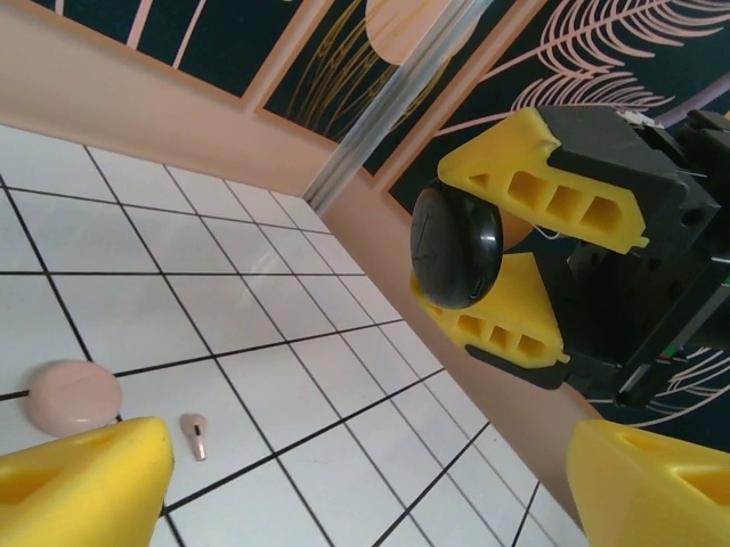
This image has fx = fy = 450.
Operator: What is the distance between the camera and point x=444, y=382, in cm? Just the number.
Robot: 65.8
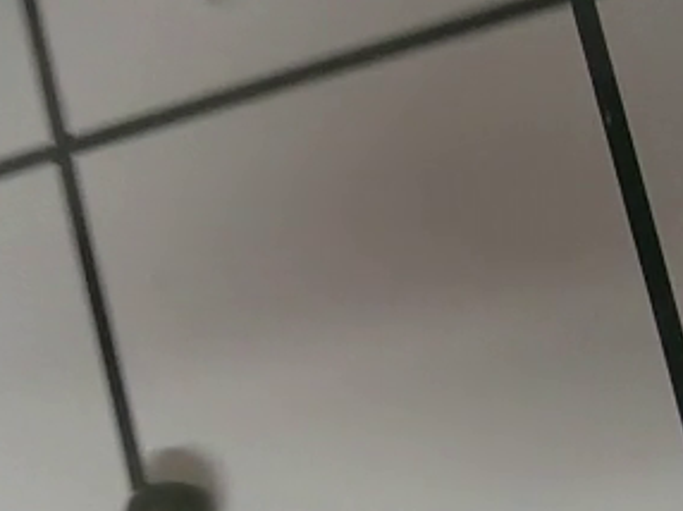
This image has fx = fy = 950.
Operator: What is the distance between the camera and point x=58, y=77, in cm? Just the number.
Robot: 18.3
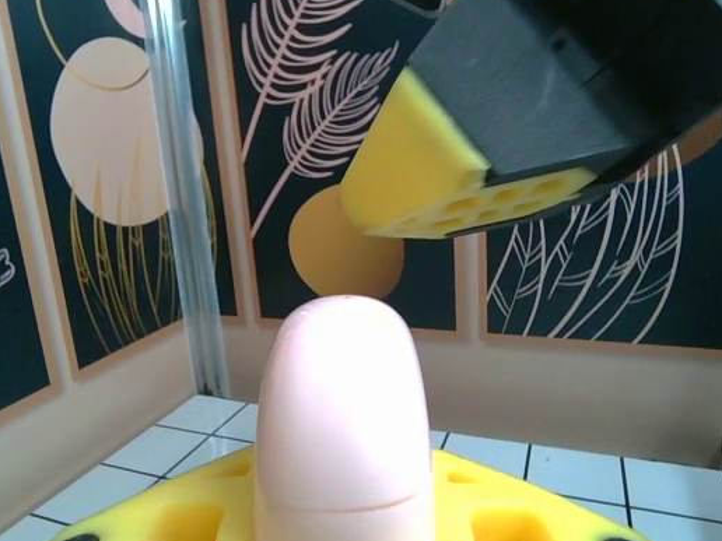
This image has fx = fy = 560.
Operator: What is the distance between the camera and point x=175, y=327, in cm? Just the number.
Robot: 85.7
